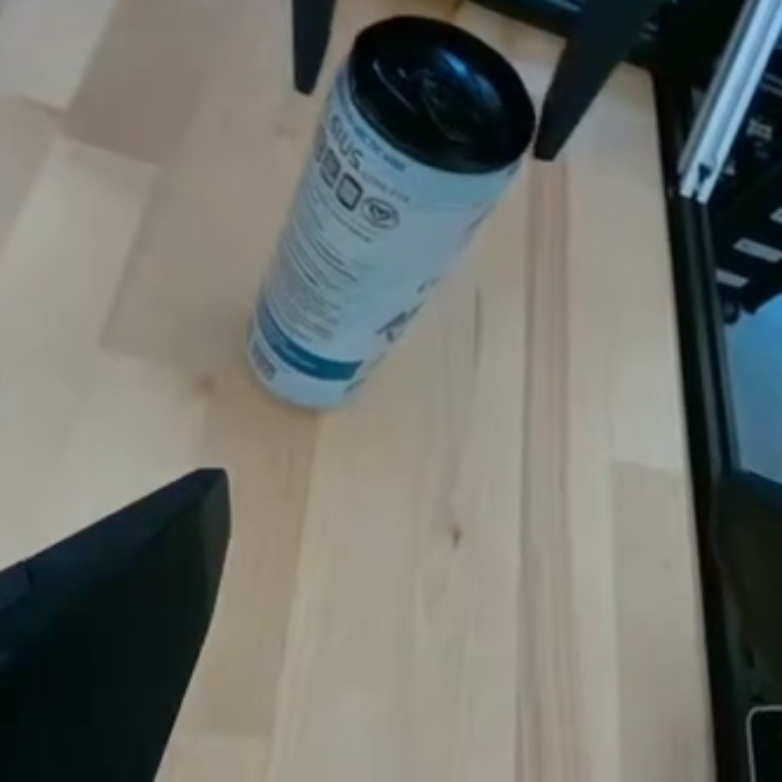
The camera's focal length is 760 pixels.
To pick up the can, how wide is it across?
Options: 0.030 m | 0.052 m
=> 0.052 m
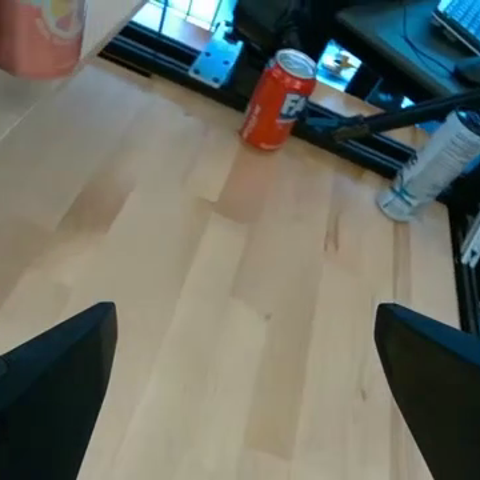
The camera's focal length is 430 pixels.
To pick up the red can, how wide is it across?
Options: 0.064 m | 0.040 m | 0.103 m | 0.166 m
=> 0.064 m
